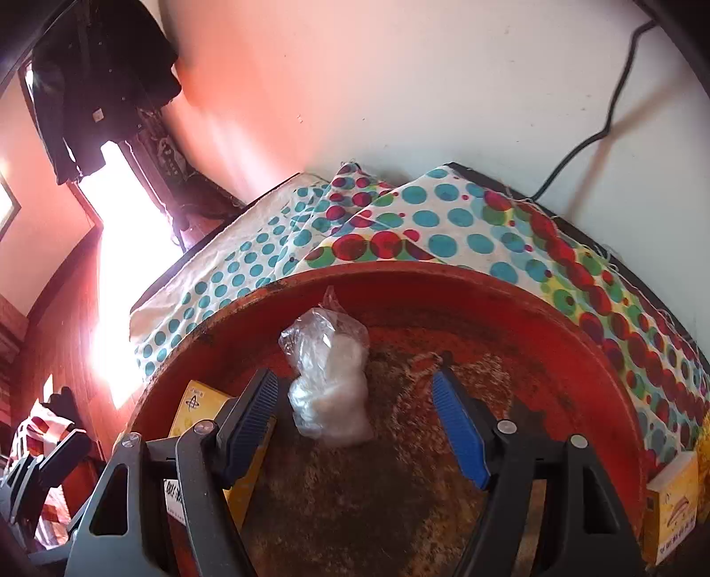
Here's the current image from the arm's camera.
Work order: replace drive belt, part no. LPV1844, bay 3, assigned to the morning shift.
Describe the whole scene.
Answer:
A gripper with blue pads reaches over a worn, round red tray holding a clear plastic bag with something white inside and a yellow box. The tray sits on a cloth with colorful dots, next to a pale wall with a black cable. On the left, dark clothing hangs near bright light falling on a reddish floor.
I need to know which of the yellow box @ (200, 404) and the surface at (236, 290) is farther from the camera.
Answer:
The more distant is the surface at (236, 290).
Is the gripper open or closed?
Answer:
It is open.
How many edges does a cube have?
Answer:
12 edges
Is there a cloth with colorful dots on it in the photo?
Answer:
Yes, there is.
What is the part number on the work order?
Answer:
LPV1844
